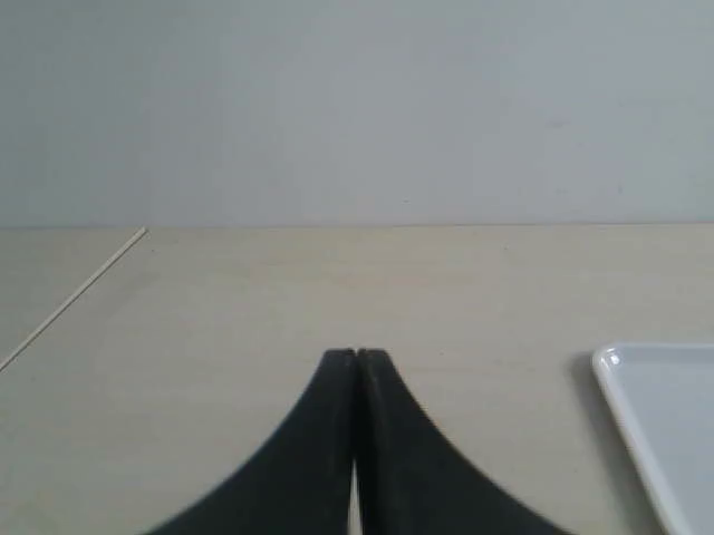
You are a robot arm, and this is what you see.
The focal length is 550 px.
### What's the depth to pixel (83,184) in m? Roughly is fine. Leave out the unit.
0.71

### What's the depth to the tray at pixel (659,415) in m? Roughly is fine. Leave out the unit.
0.39

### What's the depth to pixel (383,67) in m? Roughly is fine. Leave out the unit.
0.60

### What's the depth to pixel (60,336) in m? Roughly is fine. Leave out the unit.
0.53

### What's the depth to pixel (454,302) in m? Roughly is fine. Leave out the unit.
0.54

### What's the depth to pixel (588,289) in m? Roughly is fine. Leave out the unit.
0.55

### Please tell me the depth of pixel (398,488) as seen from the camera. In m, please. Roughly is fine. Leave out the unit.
0.07

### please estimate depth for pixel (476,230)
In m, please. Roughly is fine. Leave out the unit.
0.69

